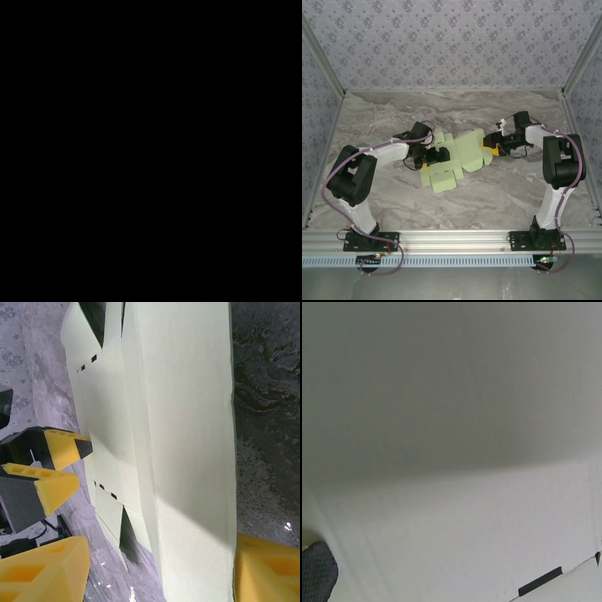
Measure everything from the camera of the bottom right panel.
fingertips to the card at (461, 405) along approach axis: 3 centimeters
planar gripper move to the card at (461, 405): 1 centimeter left / 4 centimeters up
